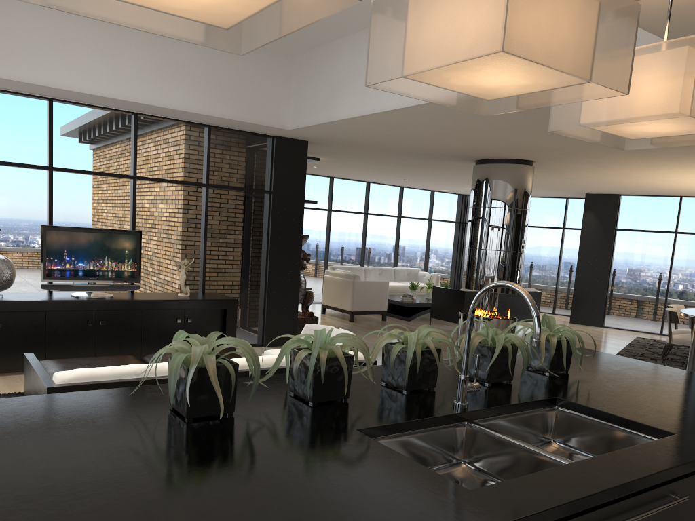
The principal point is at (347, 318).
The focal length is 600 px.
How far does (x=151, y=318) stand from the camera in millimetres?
6436

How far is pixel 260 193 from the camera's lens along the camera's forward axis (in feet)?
25.2

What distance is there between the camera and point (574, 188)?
11.6m

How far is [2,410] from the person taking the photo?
5.16 ft

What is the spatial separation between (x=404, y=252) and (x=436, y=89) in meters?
12.5

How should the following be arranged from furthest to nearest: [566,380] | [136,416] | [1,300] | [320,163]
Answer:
[320,163]
[1,300]
[566,380]
[136,416]

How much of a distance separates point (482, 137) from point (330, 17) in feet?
6.78

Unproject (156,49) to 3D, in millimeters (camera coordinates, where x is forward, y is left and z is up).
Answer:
(6084, 1940, 2730)

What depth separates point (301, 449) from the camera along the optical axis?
1.45m

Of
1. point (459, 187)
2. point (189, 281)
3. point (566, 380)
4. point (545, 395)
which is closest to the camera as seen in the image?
point (545, 395)

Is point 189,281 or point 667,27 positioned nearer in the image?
point 667,27

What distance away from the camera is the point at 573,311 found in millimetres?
12753

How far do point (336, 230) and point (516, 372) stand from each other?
10970 mm

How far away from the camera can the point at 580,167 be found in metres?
8.51

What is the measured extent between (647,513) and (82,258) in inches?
234

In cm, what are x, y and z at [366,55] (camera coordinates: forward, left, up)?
(582, -18, 255)

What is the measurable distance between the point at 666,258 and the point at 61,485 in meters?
12.7

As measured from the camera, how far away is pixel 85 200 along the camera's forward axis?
6.53 metres

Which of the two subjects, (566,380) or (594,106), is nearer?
(594,106)

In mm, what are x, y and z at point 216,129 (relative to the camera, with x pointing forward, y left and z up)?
(7241, 1579, 2281)

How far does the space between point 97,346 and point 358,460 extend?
5.42m

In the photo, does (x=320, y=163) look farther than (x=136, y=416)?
Yes

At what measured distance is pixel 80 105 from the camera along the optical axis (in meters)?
6.35
